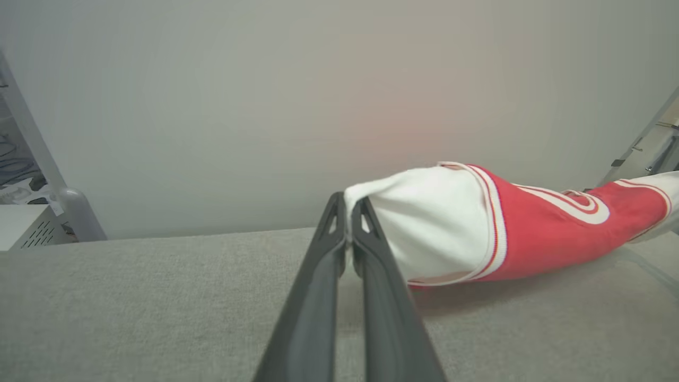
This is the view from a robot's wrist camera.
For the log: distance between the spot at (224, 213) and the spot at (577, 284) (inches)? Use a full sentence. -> Going straight from the spot at (224, 213) to the spot at (577, 284) covers 20.3 inches.
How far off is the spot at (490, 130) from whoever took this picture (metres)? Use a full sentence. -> The distance from the camera to the spot at (490, 130) is 0.477 metres.
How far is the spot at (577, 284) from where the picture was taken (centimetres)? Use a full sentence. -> The distance from the camera to the spot at (577, 284) is 28.8 centimetres.
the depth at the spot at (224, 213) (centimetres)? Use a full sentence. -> The depth of the spot at (224, 213) is 46.1 centimetres.
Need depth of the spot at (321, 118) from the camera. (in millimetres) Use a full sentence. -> The camera is separated from the spot at (321, 118) by 421 millimetres.
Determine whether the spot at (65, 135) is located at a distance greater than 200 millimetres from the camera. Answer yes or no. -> Yes.
